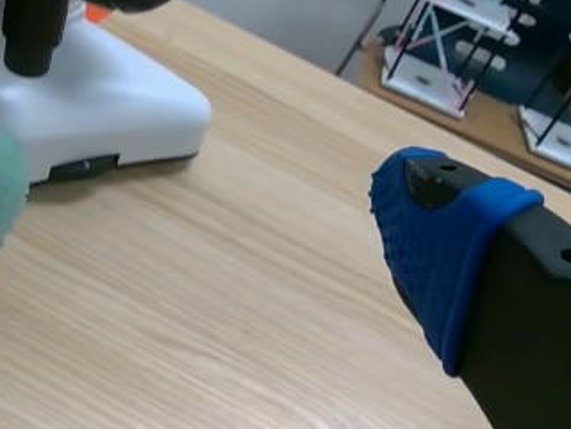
The 3D distance between the spot at pixel (306, 40) and the spot at pixel (518, 106) comes to 0.481 meters.
The 3D distance between the spot at pixel (186, 390) and the spot at pixel (40, 22) comes to 0.184 meters.
The 3D distance between the spot at pixel (234, 256) and the spot at pixel (322, 45) comes to 1.238 meters.
Behind the spot at pixel (40, 22), at a greater camera distance, sits the spot at pixel (306, 40), by 1.275 meters.
The spot at pixel (186, 390) appears at a camera distance of 0.341 meters.
The distance from the camera to the spot at pixel (234, 256) comes out to 0.413 meters.
